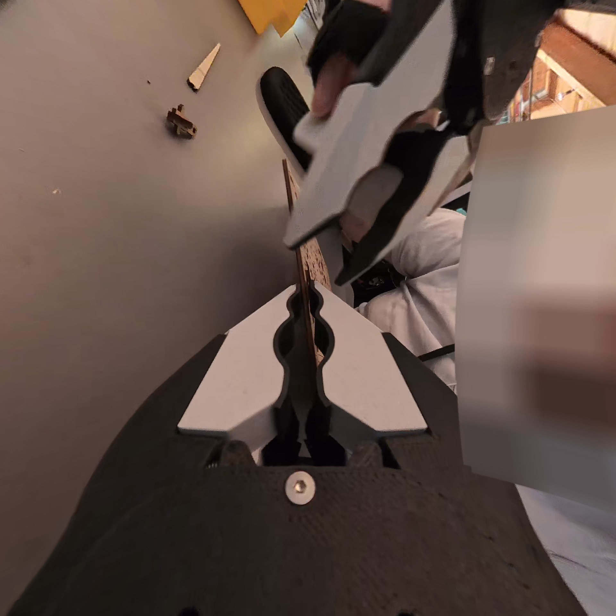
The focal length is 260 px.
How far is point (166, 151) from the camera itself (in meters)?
0.17

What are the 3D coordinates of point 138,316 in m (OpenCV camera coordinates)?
(-0.083, 0.004, 0.126)

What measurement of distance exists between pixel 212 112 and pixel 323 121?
0.16m

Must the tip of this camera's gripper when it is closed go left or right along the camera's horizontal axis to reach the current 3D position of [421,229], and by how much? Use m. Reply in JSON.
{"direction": "right", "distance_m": 0.168}

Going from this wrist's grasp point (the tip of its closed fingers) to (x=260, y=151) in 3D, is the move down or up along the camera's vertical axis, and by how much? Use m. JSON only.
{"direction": "up", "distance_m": 0.153}

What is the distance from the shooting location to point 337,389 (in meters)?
0.07

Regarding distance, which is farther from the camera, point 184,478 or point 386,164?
point 386,164

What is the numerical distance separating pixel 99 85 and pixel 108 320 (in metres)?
0.13

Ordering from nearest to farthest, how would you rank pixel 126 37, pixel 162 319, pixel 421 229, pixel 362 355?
pixel 362 355 < pixel 162 319 < pixel 126 37 < pixel 421 229

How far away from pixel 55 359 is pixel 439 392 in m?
0.13

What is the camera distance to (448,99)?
0.430 ft

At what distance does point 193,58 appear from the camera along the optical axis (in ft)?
0.73

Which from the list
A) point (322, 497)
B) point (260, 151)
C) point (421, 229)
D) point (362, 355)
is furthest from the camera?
point (421, 229)

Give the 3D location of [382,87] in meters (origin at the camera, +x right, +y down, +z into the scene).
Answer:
(0.026, -0.078, 0.091)

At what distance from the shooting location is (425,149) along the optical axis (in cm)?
13.3

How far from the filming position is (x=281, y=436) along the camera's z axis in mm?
182

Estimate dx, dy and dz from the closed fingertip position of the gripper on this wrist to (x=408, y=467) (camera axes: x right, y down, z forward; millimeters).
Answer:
(23, 49, -96)

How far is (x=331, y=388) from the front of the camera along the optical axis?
0.244 feet

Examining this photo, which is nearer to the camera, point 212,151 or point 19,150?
point 19,150

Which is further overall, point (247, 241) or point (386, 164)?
point (247, 241)

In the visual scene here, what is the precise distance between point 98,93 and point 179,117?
0.144ft

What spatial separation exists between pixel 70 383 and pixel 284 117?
360 mm

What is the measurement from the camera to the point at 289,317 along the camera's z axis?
10.4 cm

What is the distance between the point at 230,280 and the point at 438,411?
6.13 inches

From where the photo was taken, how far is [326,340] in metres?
0.10

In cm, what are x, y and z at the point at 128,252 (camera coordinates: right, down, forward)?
(-9.1, -2.8, 13.1)

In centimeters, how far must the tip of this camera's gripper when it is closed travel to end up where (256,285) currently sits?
7.0
